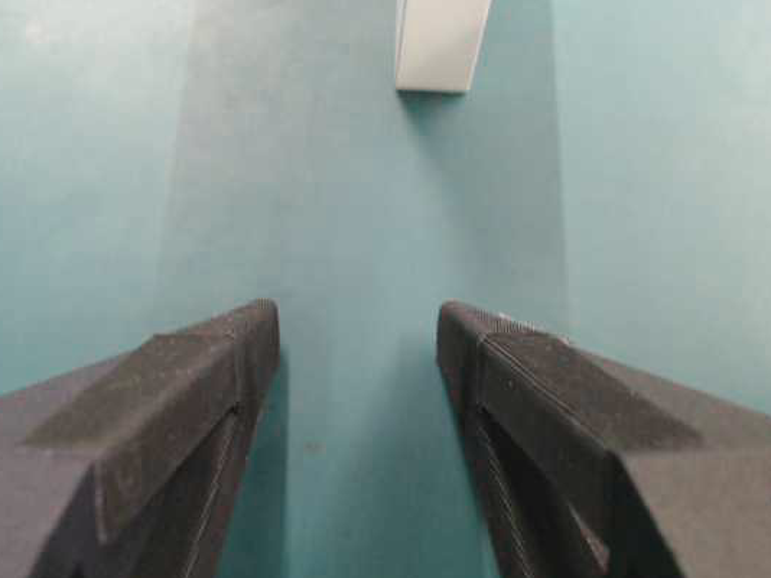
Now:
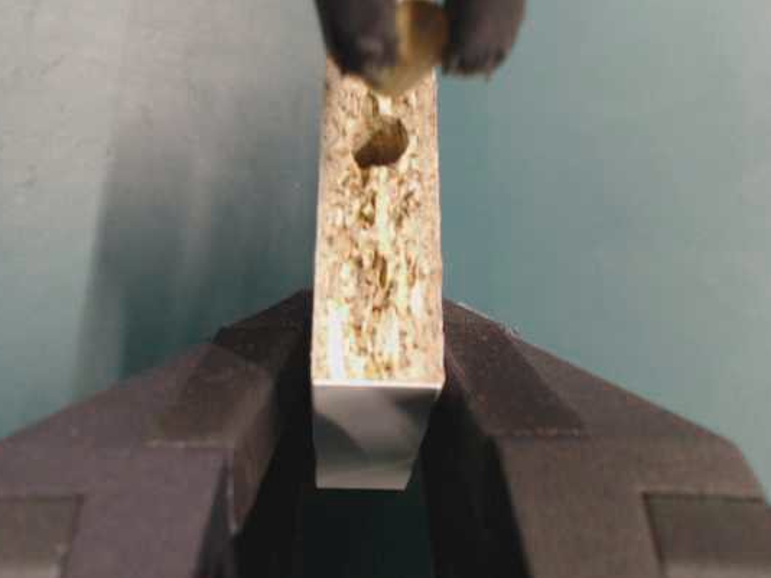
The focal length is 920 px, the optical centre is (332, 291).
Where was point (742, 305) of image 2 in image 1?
out of view
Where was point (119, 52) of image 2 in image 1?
out of view
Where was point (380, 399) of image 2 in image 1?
out of view
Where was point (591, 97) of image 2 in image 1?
out of view
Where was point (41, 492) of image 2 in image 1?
on the gripper
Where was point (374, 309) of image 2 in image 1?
out of view
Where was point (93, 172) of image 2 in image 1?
out of view
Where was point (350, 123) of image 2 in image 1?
out of view
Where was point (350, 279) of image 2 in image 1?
out of view
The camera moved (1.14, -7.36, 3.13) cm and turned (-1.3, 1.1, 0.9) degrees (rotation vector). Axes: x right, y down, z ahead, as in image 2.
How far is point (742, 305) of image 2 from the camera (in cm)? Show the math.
Match in image 1: out of view, so can't triangulate
Estimated depth ≈ 15.7 cm
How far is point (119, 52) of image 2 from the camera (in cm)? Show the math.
Match in image 1: out of view, so can't triangulate
Estimated depth ≈ 16.7 cm
